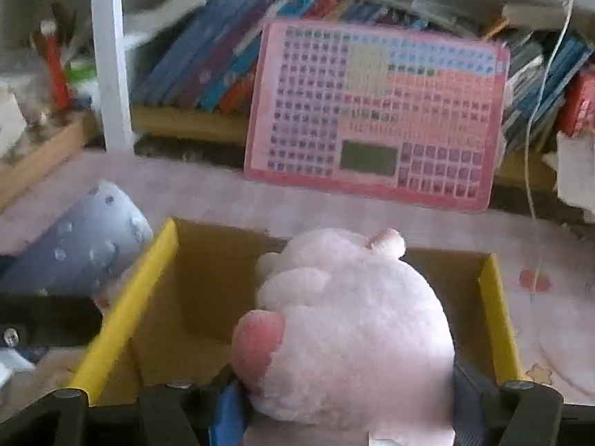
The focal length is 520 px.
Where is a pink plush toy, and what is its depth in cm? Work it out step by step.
Pixel: (343, 354)
Edges: (233, 366), (452, 366)
Size in pixels = 452 − 233 = 219 px
Real size ≈ 5.0 cm
Distance = focal length × real size ÷ size in pixels = 520 × 5.0 ÷ 219 = 11.9 cm
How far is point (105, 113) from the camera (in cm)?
67.0
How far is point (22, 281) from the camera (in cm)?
15.4
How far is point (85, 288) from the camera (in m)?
0.166
